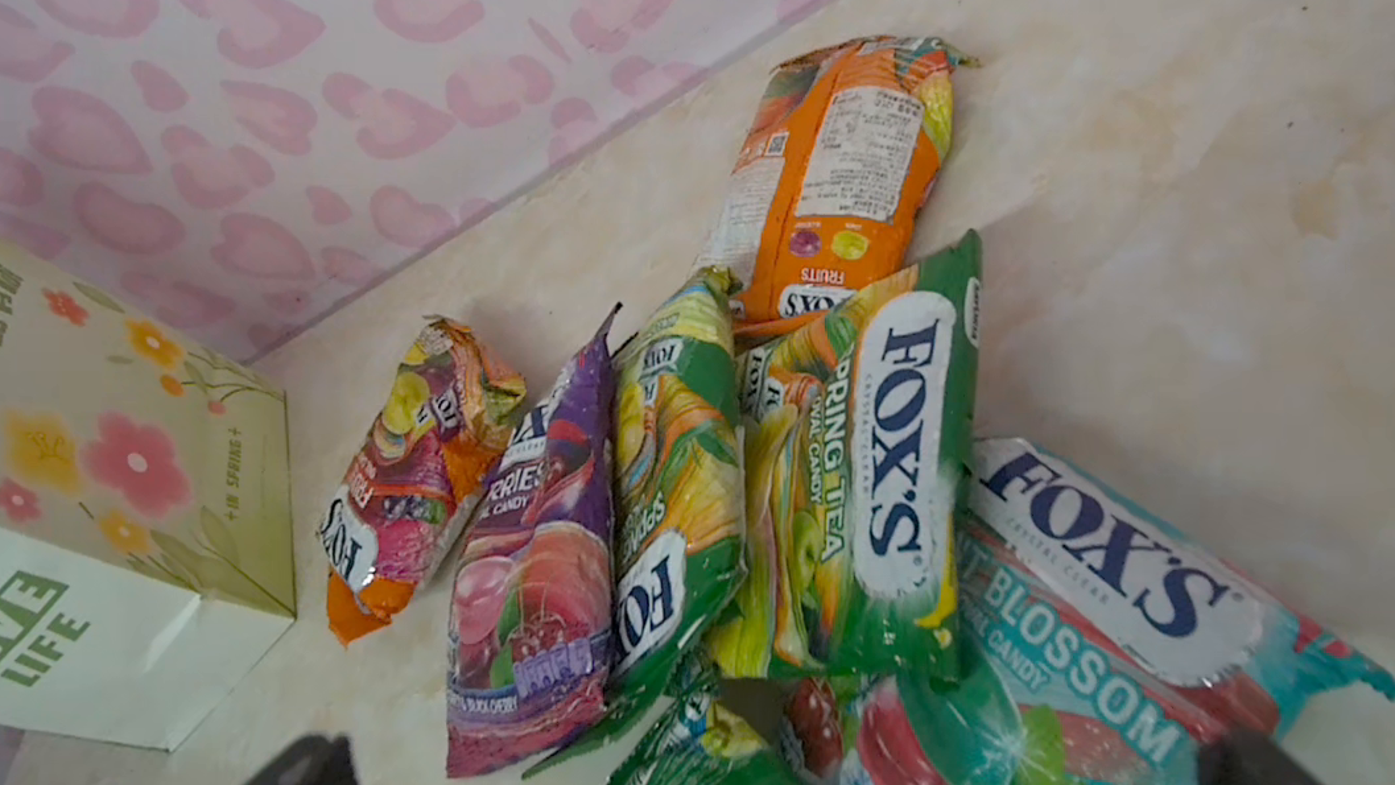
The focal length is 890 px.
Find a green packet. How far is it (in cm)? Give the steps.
Pixel: (861, 388)
Edge pixels: (831, 673), (852, 296)
Size in pixels = sqrt((852 - 831)^2 + (673 - 296)^2) = 378 px
Real size ≈ 12.4 cm
Distance from the camera = focal length * real size / size in pixels = 890 * 12.4 / 378 = 29.2 cm
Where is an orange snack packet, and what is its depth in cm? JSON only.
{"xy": [851, 129], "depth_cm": 38.7}
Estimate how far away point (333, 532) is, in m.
0.470
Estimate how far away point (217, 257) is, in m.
0.693
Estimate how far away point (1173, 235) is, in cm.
32.0
